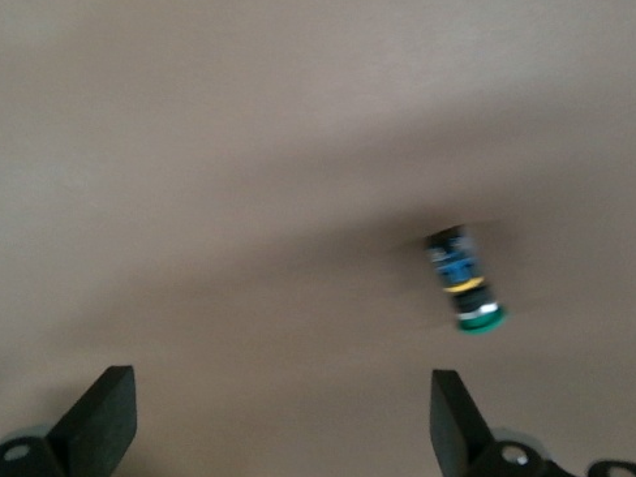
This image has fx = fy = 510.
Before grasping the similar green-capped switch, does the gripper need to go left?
no
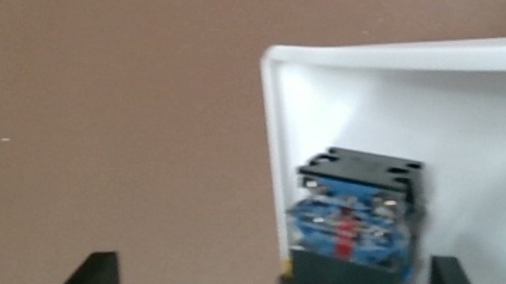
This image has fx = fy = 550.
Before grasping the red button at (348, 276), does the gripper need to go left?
no
